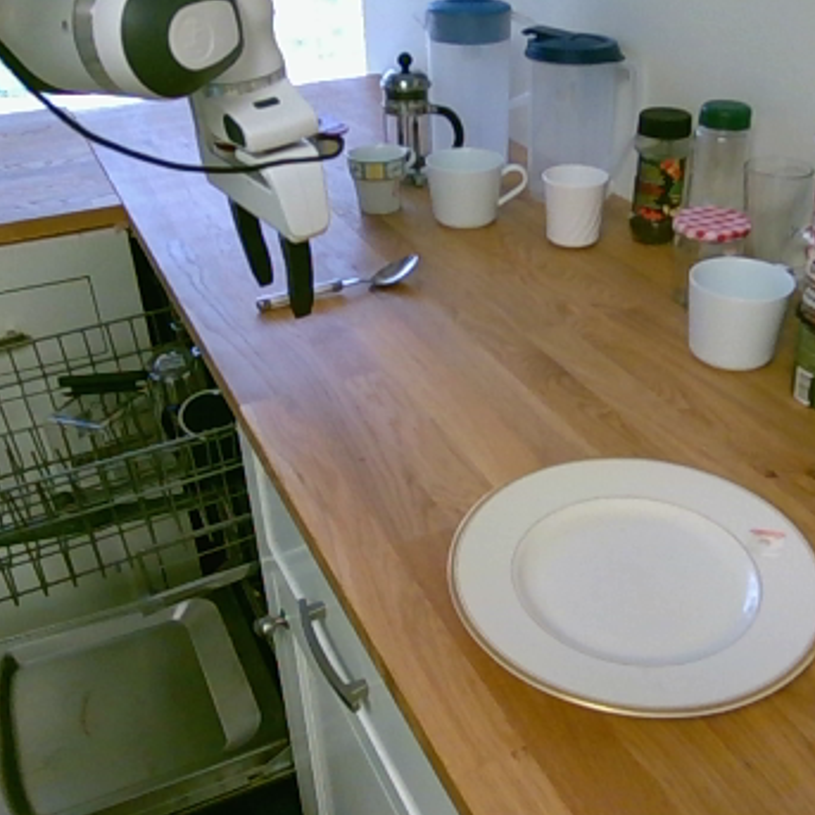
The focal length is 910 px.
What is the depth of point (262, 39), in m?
0.73
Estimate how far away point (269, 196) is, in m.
0.77
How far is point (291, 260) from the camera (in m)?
0.81
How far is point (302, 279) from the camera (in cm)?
83.4
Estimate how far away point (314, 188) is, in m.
0.75
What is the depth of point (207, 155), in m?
0.86
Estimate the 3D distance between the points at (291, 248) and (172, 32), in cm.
21.2
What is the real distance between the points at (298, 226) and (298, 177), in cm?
4.0
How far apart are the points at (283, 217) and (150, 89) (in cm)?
14.1
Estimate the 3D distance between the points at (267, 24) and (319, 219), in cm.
15.7
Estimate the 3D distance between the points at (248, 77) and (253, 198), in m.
0.11
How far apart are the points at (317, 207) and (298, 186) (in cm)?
2.5
